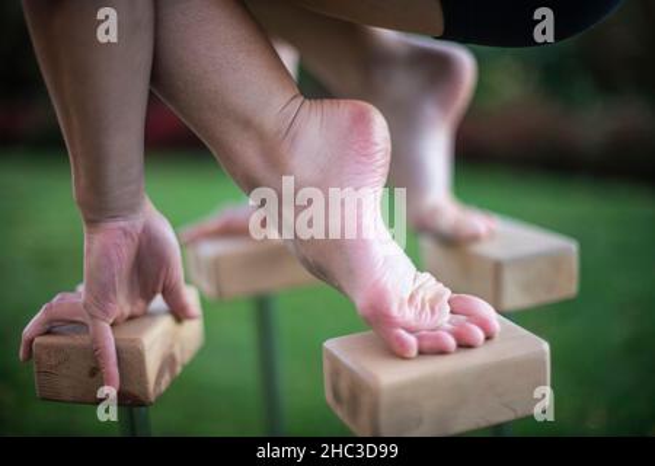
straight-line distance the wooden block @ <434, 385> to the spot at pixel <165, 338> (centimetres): 28.7
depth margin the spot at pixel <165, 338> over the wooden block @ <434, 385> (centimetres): 17.4
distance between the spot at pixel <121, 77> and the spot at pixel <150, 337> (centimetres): 23.5
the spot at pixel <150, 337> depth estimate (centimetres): 99.6
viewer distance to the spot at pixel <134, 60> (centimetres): 89.5
